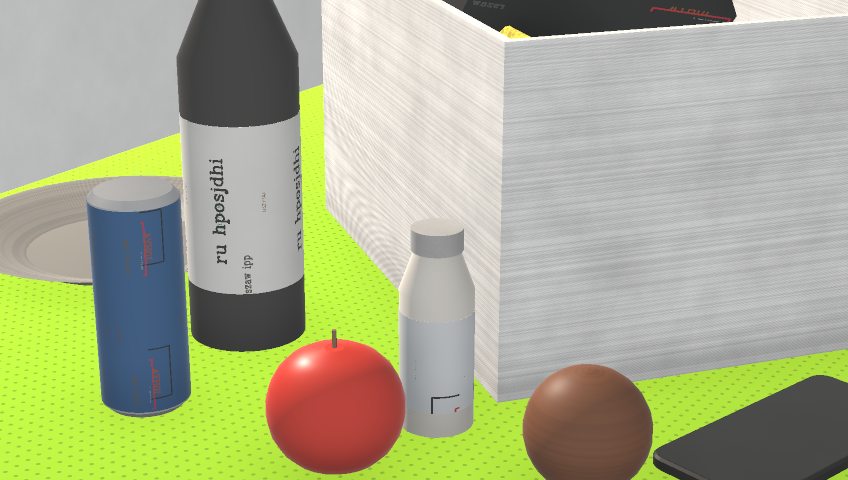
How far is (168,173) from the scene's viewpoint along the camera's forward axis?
53.14 inches

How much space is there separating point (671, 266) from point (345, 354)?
0.226 meters

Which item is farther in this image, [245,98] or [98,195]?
[245,98]

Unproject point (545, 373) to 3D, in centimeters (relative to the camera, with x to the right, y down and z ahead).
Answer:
(7.3, 8.0, 93.0)

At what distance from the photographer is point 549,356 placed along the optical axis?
927mm

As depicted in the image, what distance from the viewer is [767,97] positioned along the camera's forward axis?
3.011ft

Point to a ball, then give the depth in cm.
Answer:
[587,425], 78.4 cm

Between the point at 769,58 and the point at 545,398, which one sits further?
the point at 769,58

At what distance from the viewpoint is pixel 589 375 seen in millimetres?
801

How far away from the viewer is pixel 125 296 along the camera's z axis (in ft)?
2.874

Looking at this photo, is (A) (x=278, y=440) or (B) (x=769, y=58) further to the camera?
(B) (x=769, y=58)

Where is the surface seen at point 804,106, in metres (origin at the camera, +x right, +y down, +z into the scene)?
(0.229, -0.080, 0.928)

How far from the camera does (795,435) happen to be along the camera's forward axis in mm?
869

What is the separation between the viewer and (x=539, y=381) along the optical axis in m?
0.930

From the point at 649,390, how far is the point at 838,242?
155mm

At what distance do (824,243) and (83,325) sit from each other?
487 millimetres

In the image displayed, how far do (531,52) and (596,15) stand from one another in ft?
0.664

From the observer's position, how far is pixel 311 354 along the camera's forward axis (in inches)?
32.47
